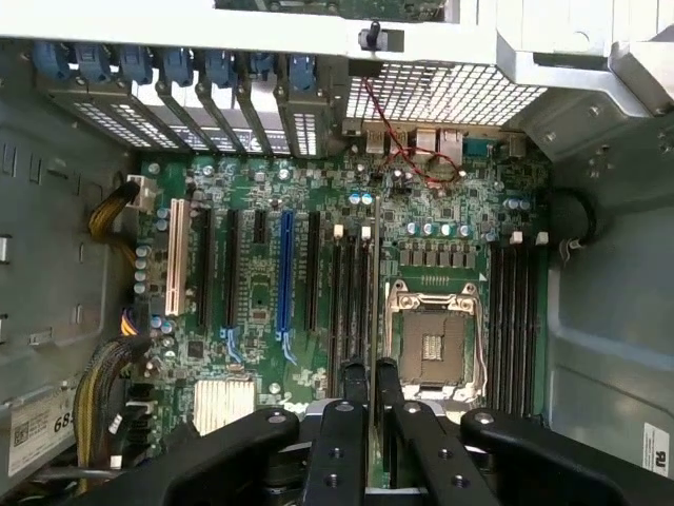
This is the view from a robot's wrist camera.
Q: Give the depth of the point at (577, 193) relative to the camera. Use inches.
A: 11.4
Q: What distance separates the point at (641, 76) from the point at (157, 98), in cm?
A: 24.0
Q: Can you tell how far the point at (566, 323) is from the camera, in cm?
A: 30.9
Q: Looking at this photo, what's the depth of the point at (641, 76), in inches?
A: 7.4
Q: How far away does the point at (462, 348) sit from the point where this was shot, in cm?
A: 32.3
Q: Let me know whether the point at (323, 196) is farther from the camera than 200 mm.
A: Yes
